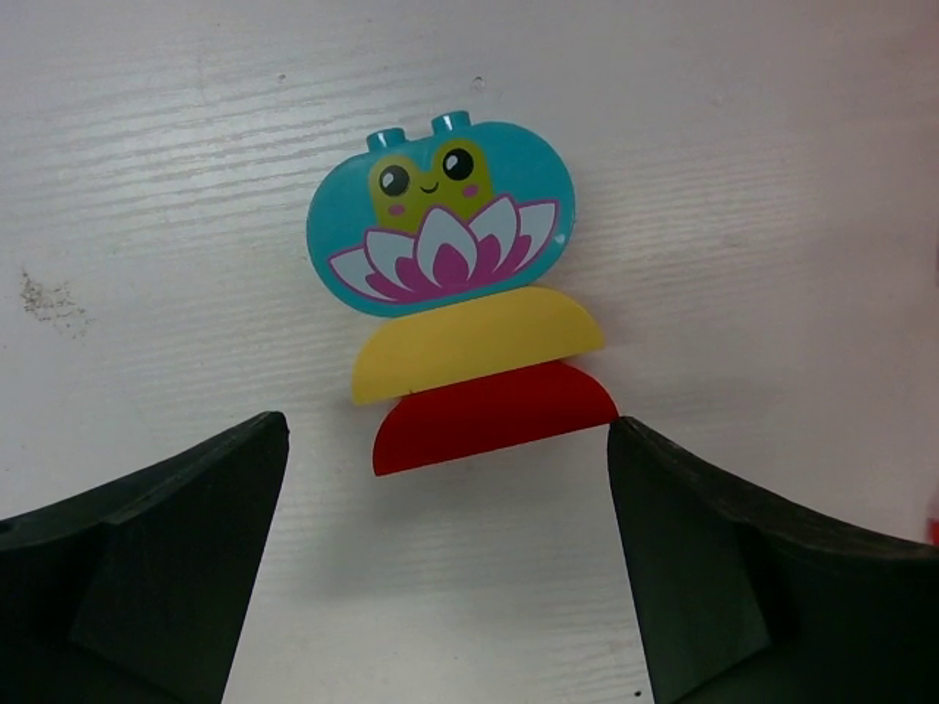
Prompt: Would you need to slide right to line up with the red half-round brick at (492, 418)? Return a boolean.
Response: true

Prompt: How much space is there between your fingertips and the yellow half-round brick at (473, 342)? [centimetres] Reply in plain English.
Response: Around 2.6 cm to the yellow half-round brick at (473, 342).

